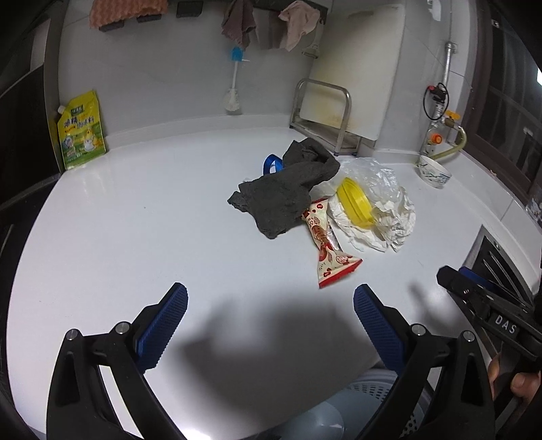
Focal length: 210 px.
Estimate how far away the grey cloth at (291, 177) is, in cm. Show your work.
Physical size ≈ 12.0 cm
Edge pixels: (254, 219), (321, 145)
Size in pixels = √((321 − 254)² + (219 − 145)²) = 100 px
Distance from the camera = focal length × physical size ÷ size in pixels = 210 × 12.0 ÷ 100 = 25.2 cm
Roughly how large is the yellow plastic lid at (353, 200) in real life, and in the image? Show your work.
Physical size ≈ 6.9 cm
Edge pixels: (342, 181), (369, 228)
Size in pixels = √((369 − 342)² + (228 − 181)²) = 54 px
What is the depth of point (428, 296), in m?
0.195
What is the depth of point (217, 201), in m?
0.276
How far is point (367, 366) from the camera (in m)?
0.137
